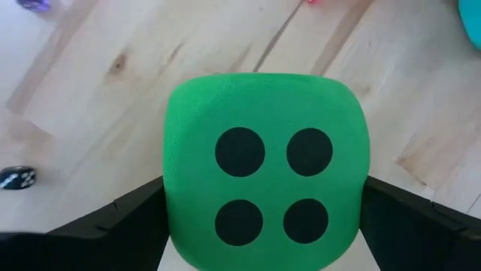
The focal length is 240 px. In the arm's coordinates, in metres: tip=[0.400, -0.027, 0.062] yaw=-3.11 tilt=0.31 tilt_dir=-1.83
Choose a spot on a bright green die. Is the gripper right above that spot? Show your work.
Bright green die: at (266, 138)
Going straight down, the gripper lands at: (265, 180)
Gap right in the image ~ -0.004 m
Gap up in the image ~ 0.019 m
Image right, in the arm's axes = (cos(yaw), sin(yaw)) = (cos(-3.11), sin(-3.11)) = (-1.000, -0.032)
Image up, in the arm's axes = (-sin(yaw), cos(yaw)) = (0.032, -1.000)
Move = gap right * image right + gap up * image up = -0.004 * (-1.000, -0.032) + 0.019 * (0.032, -1.000) = (0.005, -0.019) m
Goal = tip + move = (0.400, -0.027) + (0.005, -0.019) = (0.405, -0.046) m
Length of the move = sqrt(0.005**2 + (-0.019)**2) = 0.01965 m
Lined up (within 0.02 m)? 0.01965 < 0.02, so yes
